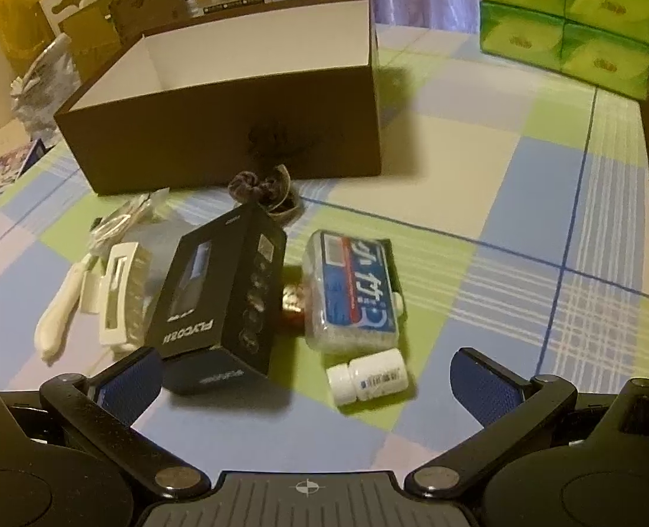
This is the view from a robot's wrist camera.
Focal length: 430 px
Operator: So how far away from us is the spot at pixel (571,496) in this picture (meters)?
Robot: 0.049m from the camera.
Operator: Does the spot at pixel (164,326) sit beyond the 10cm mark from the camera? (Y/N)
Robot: Y
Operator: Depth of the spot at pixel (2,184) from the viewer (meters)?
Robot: It's roughly 0.662m from the lens.
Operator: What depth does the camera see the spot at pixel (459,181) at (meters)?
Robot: Close to 0.402m.
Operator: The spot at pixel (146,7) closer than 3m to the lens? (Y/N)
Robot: Y
